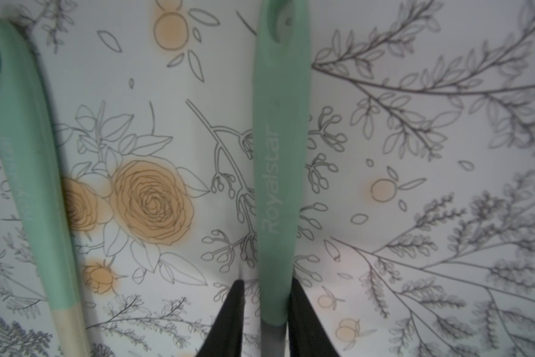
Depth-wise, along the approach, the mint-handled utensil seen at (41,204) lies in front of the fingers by 0.011 m.
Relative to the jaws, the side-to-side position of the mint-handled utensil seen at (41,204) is 0.095 m left.
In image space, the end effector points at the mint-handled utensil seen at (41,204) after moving up.
